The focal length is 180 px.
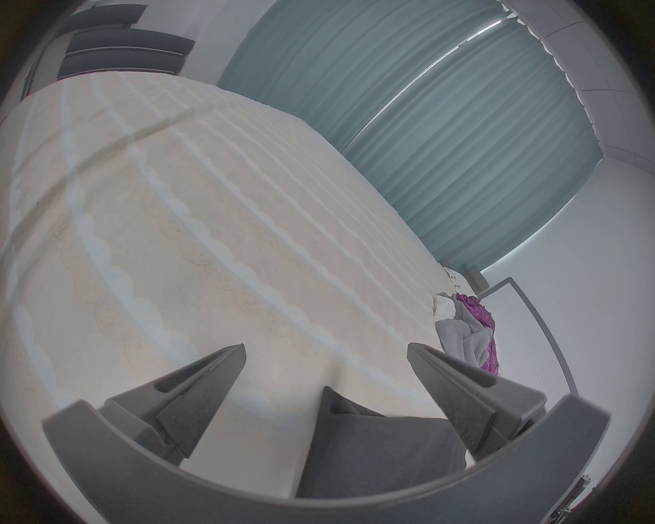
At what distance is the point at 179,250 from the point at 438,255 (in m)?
1.805

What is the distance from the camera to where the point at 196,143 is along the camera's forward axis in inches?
7.08

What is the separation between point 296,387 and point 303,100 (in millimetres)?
1768

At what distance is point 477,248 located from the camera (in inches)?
52.71

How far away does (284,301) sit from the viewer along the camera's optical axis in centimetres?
15.2

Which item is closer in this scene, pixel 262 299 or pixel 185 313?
pixel 185 313

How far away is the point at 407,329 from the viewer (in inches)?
10.86

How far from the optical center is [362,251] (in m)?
0.325

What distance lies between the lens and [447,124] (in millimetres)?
940

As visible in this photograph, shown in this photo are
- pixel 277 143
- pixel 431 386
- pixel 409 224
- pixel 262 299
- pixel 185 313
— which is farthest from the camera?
pixel 409 224

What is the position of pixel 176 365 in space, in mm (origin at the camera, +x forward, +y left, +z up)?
(72, 85, -58)

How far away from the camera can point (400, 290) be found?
1.144 feet

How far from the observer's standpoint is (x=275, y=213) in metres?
0.215

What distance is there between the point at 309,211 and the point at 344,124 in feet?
4.440

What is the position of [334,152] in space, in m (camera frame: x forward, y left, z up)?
(0.896, -0.043, 0.617)

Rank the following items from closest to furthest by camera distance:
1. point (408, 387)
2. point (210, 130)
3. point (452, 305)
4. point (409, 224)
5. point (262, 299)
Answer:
point (262, 299), point (408, 387), point (210, 130), point (452, 305), point (409, 224)

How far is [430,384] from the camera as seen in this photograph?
0.065 metres

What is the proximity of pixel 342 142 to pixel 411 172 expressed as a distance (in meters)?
0.598

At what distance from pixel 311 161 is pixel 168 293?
1.556 feet

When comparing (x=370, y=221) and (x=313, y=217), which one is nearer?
(x=313, y=217)

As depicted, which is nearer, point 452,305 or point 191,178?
point 191,178

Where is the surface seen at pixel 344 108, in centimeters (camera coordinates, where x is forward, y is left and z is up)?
(110.2, -13.6, 119.6)

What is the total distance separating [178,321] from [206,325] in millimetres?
18
